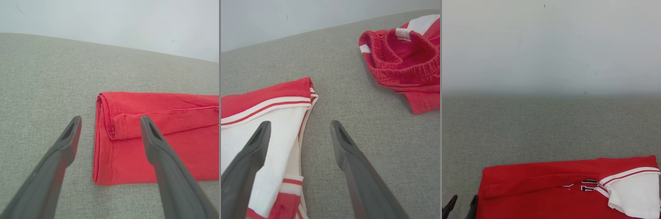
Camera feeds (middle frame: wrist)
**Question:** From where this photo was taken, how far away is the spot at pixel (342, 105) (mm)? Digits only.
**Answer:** 202

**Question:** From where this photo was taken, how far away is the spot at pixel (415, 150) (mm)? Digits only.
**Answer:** 167

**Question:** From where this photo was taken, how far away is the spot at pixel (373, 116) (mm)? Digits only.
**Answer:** 190

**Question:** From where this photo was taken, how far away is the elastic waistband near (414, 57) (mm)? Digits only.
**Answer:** 208

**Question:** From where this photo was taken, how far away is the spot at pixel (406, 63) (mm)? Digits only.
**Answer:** 204

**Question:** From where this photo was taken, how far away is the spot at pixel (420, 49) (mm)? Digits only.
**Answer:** 203

